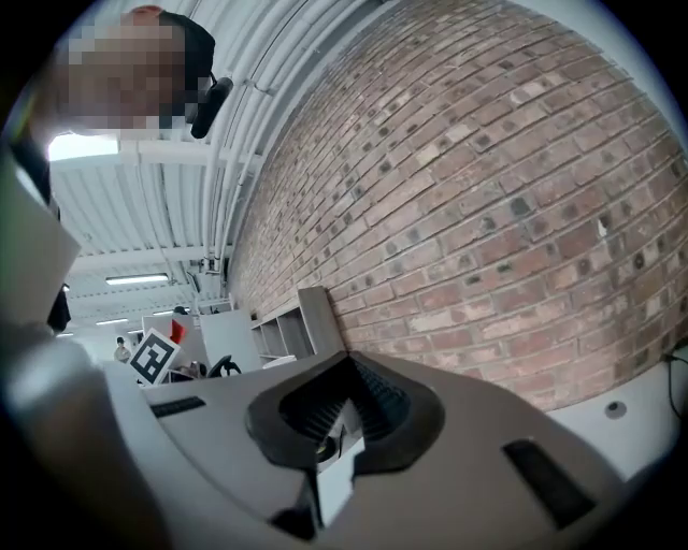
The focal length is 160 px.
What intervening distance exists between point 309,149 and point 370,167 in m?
0.447

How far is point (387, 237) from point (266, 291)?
1142 millimetres

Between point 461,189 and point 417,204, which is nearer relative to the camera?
point 461,189

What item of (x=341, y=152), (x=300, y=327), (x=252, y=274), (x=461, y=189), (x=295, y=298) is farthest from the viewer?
(x=252, y=274)

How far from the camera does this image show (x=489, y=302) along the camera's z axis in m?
0.299

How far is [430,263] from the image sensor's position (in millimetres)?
392

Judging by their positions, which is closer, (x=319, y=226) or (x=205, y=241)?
(x=319, y=226)

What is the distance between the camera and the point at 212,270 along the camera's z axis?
2.462 meters

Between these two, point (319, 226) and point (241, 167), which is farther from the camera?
point (241, 167)

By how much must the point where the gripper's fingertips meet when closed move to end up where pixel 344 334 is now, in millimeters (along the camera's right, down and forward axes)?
(-6, 197, 534)

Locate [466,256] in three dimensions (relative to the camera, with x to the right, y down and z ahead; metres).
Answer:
(0.274, -0.040, 0.330)

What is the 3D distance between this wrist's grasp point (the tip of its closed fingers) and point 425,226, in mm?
392

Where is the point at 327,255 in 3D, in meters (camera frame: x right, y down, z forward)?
(-0.084, -0.075, 0.666)

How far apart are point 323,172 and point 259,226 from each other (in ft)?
2.886

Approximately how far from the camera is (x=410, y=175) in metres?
0.398

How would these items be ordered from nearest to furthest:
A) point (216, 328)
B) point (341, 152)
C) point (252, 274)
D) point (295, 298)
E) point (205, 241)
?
1. point (341, 152)
2. point (295, 298)
3. point (216, 328)
4. point (252, 274)
5. point (205, 241)

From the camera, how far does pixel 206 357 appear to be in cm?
106.0

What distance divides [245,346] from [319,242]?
4.447ft

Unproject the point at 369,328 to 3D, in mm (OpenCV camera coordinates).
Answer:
(75, 192, 551)

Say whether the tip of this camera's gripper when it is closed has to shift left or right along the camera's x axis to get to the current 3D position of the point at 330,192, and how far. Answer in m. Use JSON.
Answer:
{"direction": "left", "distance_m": 0.063}

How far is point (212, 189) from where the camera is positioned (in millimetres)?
1114

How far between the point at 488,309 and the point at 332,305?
540 mm

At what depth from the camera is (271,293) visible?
1.171 m

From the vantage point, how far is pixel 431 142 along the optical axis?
33.8cm

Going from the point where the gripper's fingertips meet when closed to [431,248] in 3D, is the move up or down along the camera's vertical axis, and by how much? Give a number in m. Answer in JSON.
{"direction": "up", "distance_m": 0.115}

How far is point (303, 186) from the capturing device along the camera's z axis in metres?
0.751

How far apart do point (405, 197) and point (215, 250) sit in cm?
260.0
